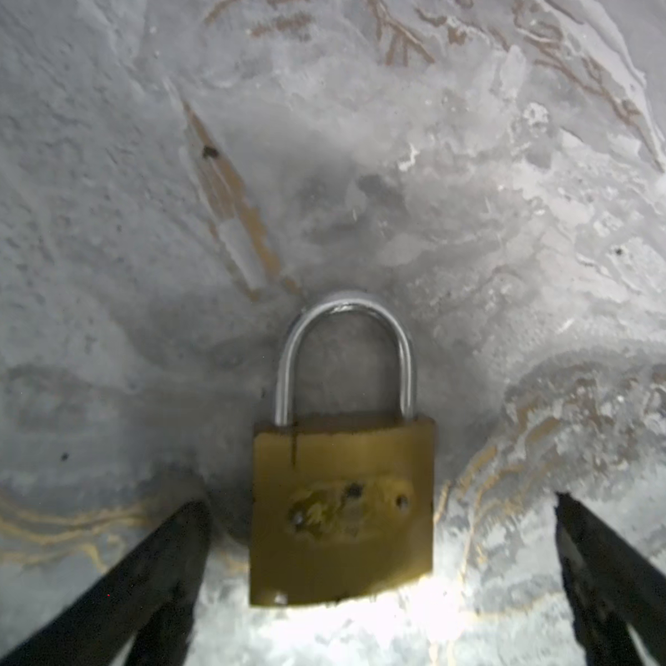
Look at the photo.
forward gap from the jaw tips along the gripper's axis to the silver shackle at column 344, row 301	3.6 centimeters
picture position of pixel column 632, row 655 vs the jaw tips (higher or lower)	Lower
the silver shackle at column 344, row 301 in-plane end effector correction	Left 1.0 centimeters and up 4.2 centimeters
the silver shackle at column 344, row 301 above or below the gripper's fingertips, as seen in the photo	Above
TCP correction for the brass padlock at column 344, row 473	Left 0.9 centimeters and up 1.3 centimeters
